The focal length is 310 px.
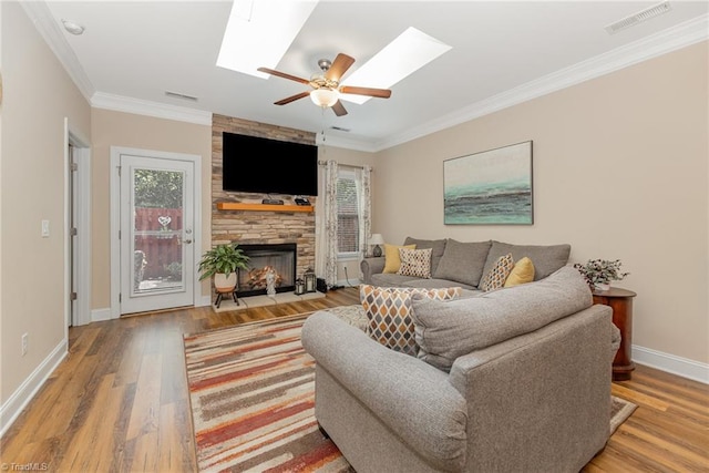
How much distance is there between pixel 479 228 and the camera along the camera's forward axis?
4109 mm

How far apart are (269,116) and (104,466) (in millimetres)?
4300

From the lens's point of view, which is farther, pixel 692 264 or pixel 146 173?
pixel 146 173

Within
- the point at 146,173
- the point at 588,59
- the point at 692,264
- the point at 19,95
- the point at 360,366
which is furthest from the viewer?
the point at 146,173

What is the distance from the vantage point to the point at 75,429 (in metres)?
1.79

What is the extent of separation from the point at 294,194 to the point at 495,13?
3700 millimetres

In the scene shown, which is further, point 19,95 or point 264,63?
point 264,63

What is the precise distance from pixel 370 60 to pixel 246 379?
10.0 feet

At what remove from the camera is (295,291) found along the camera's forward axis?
5.16 meters

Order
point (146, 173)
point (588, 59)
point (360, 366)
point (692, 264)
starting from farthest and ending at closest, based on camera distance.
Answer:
point (146, 173) → point (588, 59) → point (692, 264) → point (360, 366)

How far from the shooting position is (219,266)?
4.21 meters

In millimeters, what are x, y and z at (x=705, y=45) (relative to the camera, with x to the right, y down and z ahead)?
(2732, -1484, 2395)

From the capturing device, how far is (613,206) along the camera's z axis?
9.46ft

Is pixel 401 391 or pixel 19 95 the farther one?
pixel 19 95

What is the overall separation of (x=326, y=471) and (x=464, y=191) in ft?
12.0

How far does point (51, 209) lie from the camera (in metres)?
2.57

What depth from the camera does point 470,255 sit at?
382cm

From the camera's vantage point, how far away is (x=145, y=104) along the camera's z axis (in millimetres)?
4016

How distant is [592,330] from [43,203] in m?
3.76

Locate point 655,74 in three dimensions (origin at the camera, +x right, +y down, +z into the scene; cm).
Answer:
(258, -139, 264)

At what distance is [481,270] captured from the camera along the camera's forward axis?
12.1 feet

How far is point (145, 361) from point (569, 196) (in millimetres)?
4378

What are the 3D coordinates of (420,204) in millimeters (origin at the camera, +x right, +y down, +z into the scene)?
(1082, -528, 5047)
